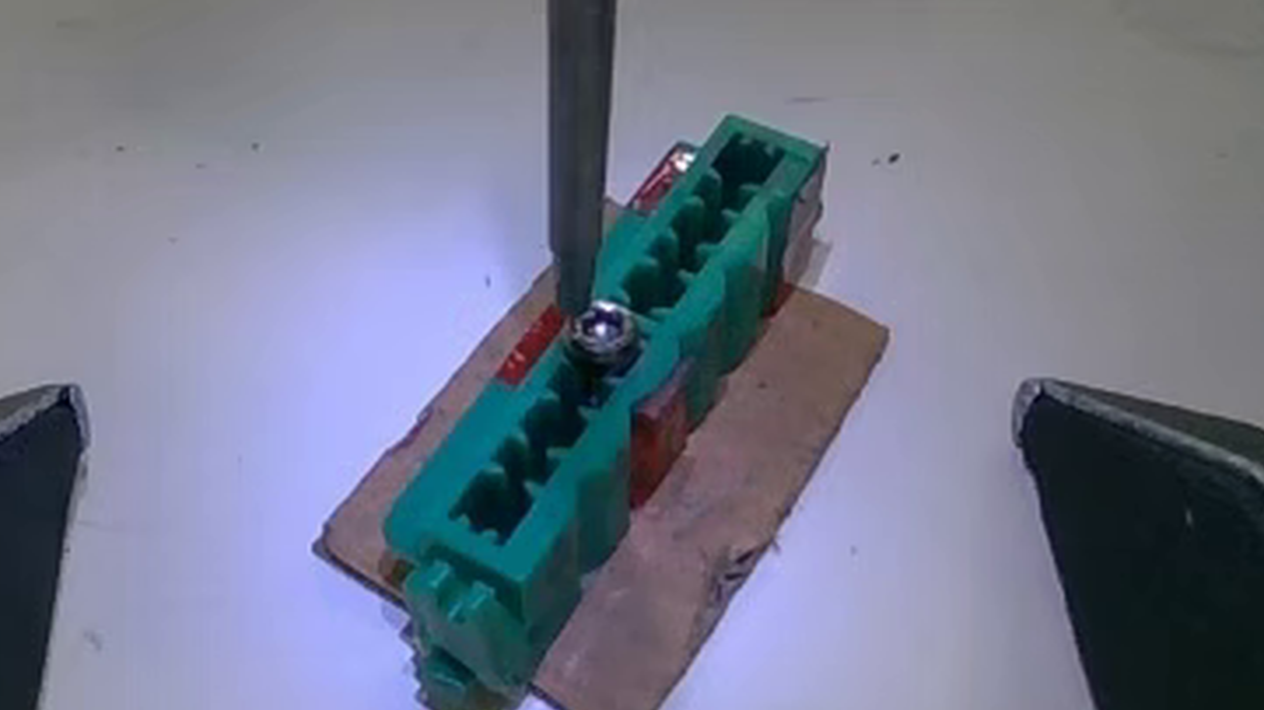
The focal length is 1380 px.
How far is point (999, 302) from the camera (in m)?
0.116
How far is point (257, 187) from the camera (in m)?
0.128
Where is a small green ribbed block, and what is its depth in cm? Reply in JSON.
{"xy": [512, 508], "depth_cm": 9.5}
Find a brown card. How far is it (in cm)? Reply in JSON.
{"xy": [702, 533], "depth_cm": 10.3}
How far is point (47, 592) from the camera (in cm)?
10.1
